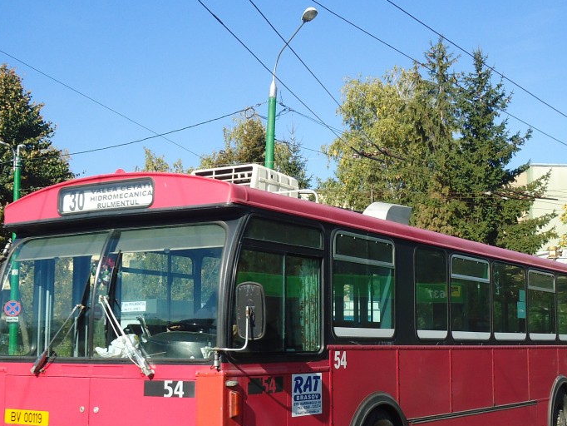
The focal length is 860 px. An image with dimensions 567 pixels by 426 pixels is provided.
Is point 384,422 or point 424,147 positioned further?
point 424,147

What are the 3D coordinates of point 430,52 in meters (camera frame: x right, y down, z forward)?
(7.79, -8.52, 45.93)

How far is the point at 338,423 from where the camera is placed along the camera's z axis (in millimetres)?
7443

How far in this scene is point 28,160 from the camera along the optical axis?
126 ft

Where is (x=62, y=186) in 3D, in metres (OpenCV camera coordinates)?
(-1.87, -0.22, 7.36)

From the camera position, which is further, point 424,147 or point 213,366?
point 424,147

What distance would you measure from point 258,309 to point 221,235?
28.9 inches

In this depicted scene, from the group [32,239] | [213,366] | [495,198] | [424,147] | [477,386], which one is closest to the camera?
[213,366]

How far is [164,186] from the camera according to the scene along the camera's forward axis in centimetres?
681

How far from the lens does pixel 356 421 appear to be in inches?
301

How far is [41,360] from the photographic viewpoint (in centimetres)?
699

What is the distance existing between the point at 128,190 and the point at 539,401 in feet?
24.2

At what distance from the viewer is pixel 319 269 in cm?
747

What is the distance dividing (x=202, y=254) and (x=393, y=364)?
9.16 feet

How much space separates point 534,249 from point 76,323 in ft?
110

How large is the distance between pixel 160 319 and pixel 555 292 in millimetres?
8016

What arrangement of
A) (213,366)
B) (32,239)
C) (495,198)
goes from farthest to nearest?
(495,198)
(32,239)
(213,366)

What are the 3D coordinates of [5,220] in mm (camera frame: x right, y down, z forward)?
(-2447, 73, 7665)

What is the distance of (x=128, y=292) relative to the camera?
6.74 m

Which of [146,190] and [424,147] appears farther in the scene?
[424,147]

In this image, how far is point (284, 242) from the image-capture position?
7077 millimetres

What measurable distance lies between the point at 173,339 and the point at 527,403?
6.66 m

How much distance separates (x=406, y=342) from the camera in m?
8.71
